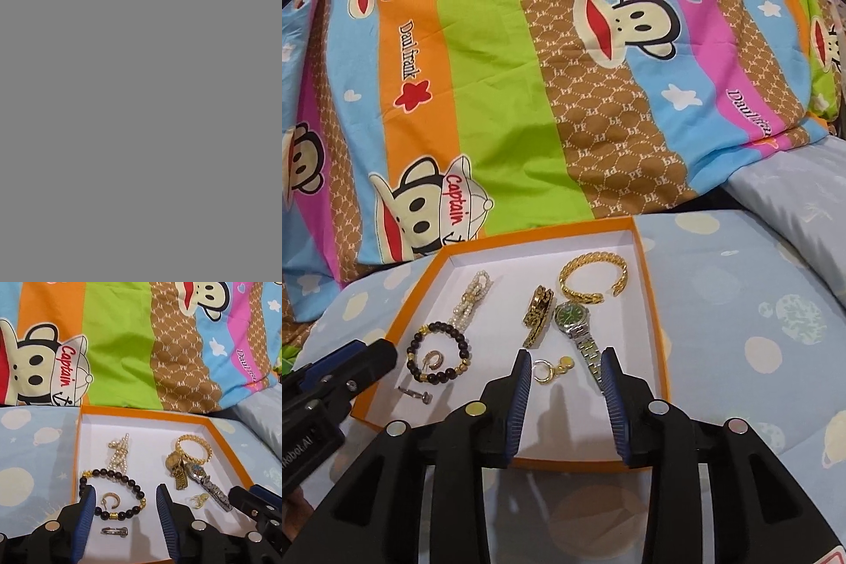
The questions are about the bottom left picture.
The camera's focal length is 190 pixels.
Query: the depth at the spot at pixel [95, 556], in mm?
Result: 130 mm.
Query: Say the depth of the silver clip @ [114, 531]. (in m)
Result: 0.152 m.
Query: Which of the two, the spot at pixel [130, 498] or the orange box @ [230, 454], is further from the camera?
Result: The orange box @ [230, 454].
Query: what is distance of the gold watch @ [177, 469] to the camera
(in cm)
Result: 22.8 cm.
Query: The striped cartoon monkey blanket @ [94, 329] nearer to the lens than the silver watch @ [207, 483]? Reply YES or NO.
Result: NO.
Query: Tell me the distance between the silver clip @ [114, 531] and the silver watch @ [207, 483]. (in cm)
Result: 13.1 cm.
